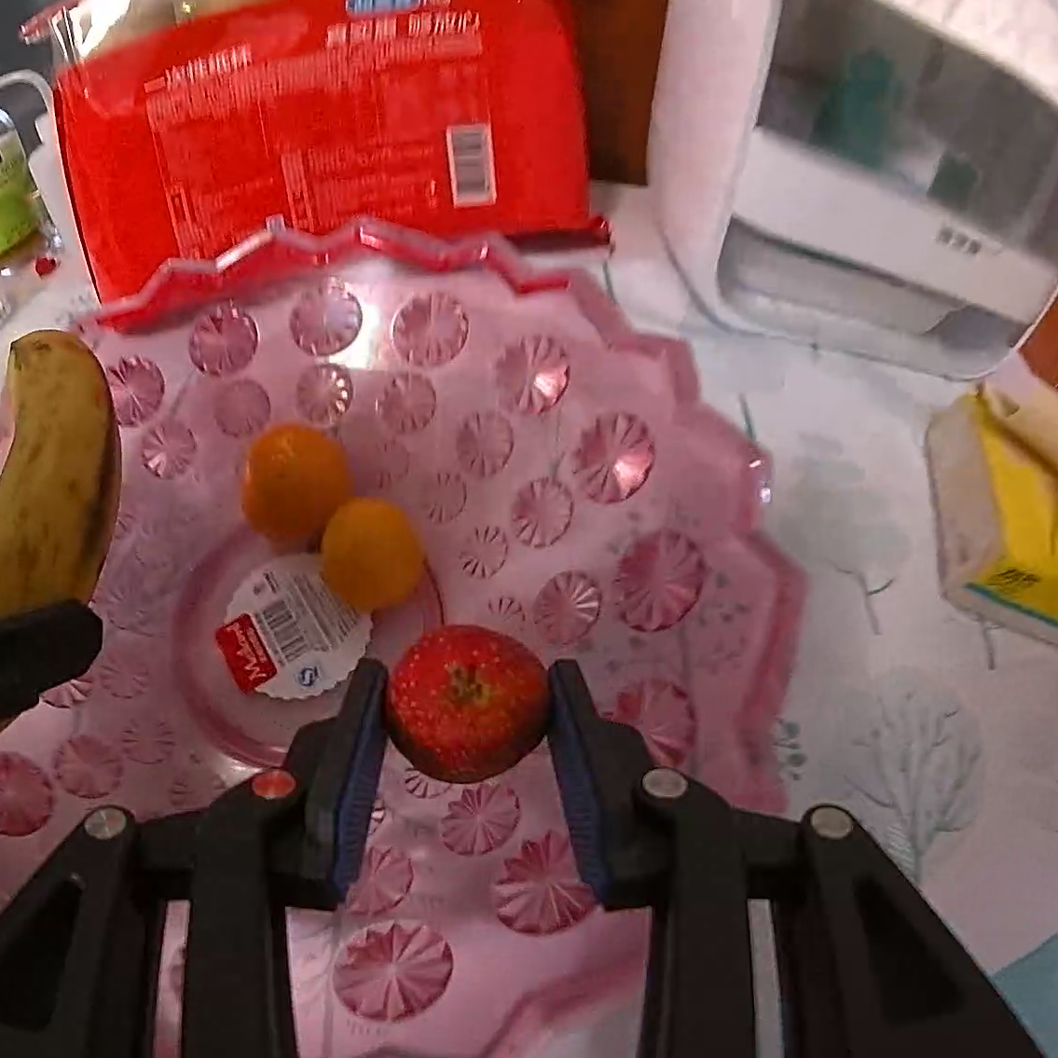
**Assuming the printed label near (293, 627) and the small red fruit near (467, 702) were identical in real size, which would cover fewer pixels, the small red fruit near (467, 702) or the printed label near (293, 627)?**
the printed label

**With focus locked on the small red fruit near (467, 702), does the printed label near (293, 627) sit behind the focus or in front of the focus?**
behind the focus

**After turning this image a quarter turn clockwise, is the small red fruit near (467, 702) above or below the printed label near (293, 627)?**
below

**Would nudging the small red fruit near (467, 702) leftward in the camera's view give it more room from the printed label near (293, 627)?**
no

